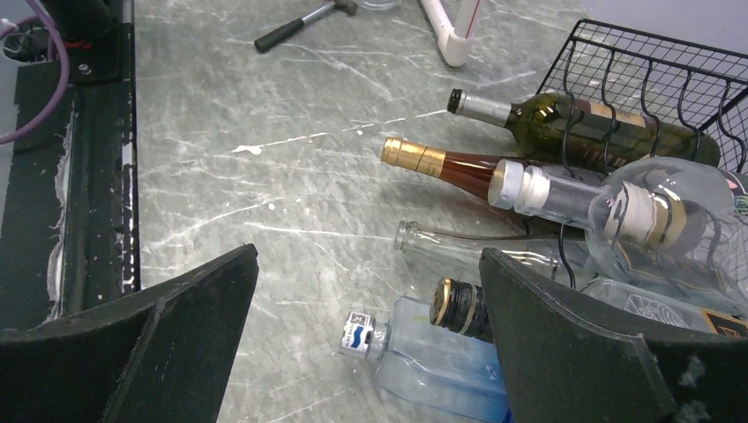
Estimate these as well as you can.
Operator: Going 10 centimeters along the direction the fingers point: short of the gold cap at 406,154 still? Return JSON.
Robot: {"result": true}
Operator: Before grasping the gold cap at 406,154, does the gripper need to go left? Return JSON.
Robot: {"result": false}
